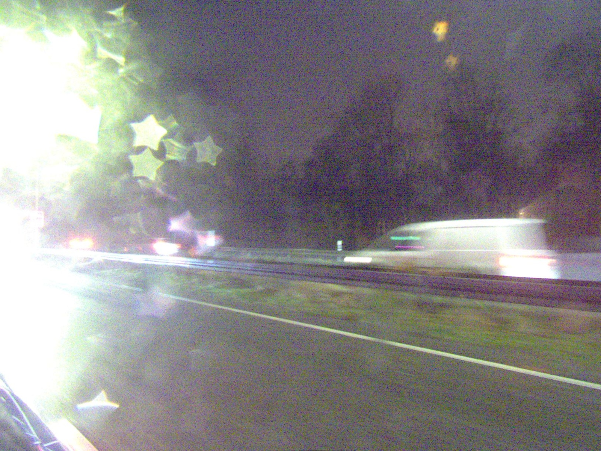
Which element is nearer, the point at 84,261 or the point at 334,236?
the point at 84,261

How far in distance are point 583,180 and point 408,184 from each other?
116 ft

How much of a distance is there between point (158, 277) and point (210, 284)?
106 inches

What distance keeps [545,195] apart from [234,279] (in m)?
17.6

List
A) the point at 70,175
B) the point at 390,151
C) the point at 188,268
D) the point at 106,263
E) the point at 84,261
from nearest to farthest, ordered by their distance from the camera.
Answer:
the point at 188,268
the point at 106,263
the point at 84,261
the point at 70,175
the point at 390,151

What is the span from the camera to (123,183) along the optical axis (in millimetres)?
54670

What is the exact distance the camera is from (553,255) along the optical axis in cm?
728

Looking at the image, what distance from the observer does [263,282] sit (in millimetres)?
9670

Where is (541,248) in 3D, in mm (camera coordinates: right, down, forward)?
(4924, 453, 7450)

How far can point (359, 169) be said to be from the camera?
3010 cm

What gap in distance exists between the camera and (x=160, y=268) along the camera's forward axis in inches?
504

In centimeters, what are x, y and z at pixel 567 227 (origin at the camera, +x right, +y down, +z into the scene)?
(534, 5, 724)

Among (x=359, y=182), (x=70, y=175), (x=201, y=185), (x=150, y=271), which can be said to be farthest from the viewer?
(x=201, y=185)

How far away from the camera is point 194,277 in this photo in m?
11.0

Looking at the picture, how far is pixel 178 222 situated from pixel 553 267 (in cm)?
3429

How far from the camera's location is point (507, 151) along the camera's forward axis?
28.8 meters

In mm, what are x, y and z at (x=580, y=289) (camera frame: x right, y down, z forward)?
(3558, 795, 4604)

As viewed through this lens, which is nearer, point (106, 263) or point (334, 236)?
point (106, 263)

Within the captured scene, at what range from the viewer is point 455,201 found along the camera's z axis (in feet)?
100.0

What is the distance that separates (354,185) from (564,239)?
23.1 meters

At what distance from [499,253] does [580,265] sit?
1.45 m

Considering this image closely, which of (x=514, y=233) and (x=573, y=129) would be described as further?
(x=573, y=129)

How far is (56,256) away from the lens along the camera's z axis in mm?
22061
